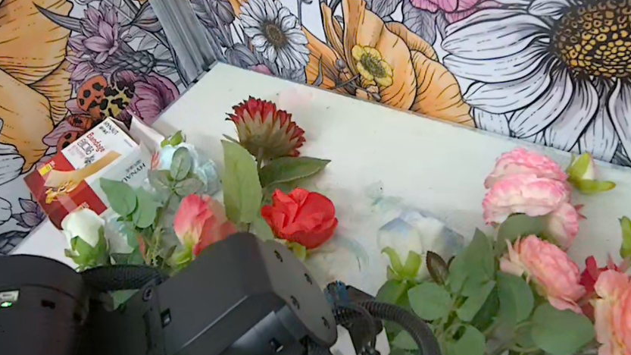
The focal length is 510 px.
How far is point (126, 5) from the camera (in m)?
0.743
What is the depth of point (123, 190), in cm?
55.9
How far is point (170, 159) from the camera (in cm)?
58.8
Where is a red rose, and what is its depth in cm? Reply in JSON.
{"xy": [302, 213], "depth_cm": 50.1}
